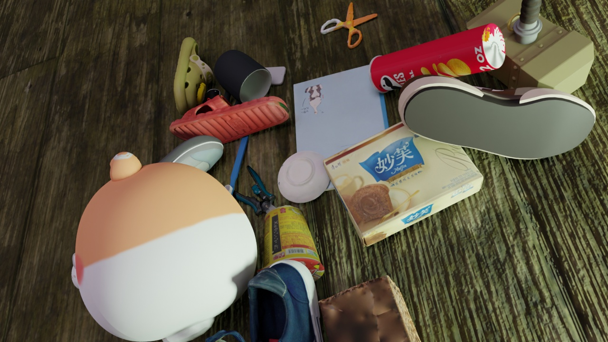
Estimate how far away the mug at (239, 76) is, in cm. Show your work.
Opposite edges: (217, 59), (266, 94)
True span parallel to the image plane ≈ 12.5 cm
Span in pixels = √((266 - 217)² + (94 - 59)²) = 60 px
Focal length ≈ 440 px
Depth = focal length × true span / span in pixels = 440 × 12.5 / 60 = 91.7 cm
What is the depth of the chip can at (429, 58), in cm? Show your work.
Opposite edges: (371, 80), (505, 43)
True span parallel to the image plane ≈ 23.3 cm
Span in pixels = √((505 - 371)² + (80 - 43)²) = 139 px
Depth = focal length × true span / span in pixels = 440 × 23.3 / 139 = 73.8 cm
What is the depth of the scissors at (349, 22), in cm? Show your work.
Opposite edges: (373, 13), (350, 48)
True span parallel to the image plane ≈ 8.9 cm
Span in pixels = √((373 - 350)² + (48 - 13)²) = 42 px
Depth = focal length × true span / span in pixels = 440 × 8.9 / 42 = 93.2 cm
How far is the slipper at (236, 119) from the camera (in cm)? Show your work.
Opposite edges: (176, 119), (287, 119)
True span parallel to the image plane ≈ 22.1 cm
Span in pixels = 287 - 176 = 111 px
Depth = focal length × true span / span in pixels = 440 × 22.1 / 111 = 87.6 cm
